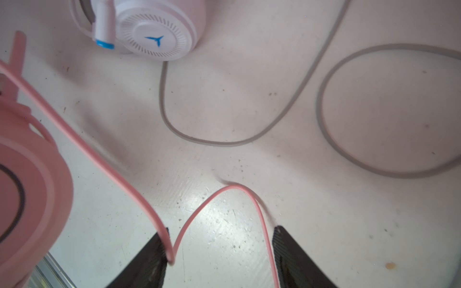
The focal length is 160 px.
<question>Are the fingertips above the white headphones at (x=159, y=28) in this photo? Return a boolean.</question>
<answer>False.</answer>
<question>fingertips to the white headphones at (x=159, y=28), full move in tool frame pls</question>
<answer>Go 5.4 centimeters left, 10.9 centimeters up and 11.4 centimeters forward.</answer>
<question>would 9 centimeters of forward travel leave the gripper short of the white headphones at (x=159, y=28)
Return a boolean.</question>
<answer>True</answer>
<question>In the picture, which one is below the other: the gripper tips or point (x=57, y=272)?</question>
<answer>In the picture, point (x=57, y=272) is below the gripper tips.</answer>
